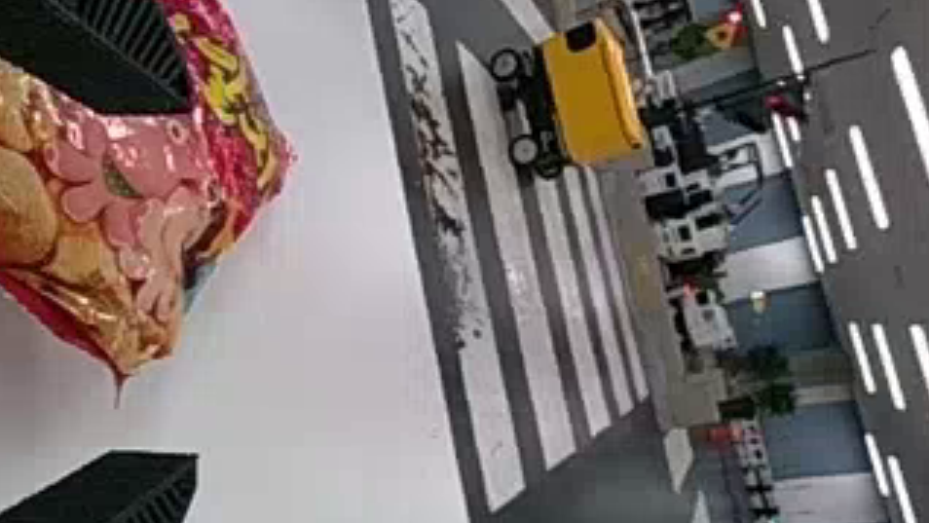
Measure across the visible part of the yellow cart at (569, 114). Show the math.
Real span ≈ 70.9 cm
Edge pixels: (549, 43), (583, 163)
Apparent span = √((583 − 549)² + (163 − 43)²) = 125 px
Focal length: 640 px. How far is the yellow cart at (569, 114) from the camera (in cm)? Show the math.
Distance = focal length × real span ÷ apparent span = 640 × 70.9 ÷ 125 = 363.0 cm
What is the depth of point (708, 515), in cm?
771.8
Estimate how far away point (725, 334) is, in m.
8.660
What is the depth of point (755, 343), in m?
12.390
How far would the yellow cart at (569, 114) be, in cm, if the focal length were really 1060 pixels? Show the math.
Distance = focal length × real span ÷ apparent span = 1060 × 70.9 ÷ 125 = 601.2 cm
